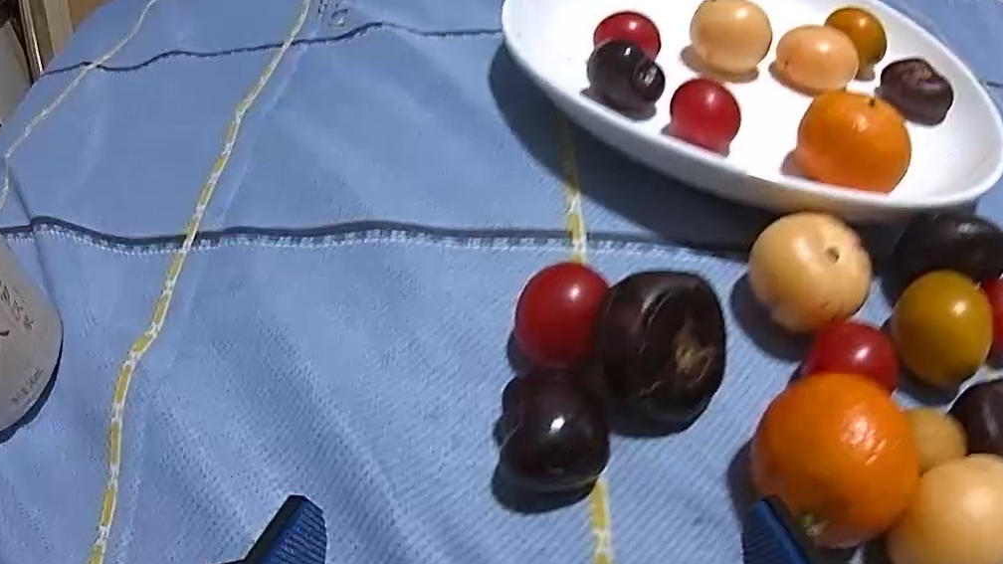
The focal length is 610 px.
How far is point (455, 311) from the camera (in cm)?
19.9
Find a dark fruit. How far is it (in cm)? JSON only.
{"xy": [660, 329], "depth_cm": 15.7}
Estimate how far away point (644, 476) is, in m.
0.17
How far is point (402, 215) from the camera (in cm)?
22.4
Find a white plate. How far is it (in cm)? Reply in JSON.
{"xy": [554, 10], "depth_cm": 28.7}
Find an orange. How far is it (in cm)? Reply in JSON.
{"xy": [831, 446], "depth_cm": 13.0}
